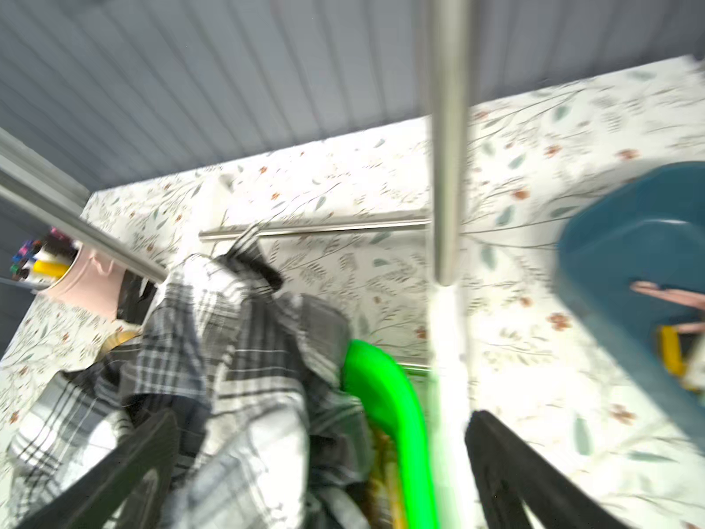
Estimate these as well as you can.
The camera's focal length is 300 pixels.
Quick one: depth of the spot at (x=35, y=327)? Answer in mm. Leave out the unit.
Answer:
519
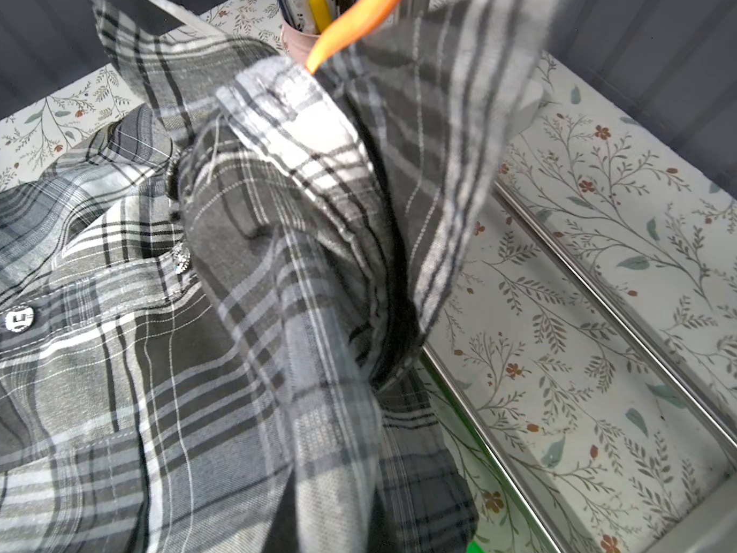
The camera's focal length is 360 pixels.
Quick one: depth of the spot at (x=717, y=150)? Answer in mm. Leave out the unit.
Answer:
411
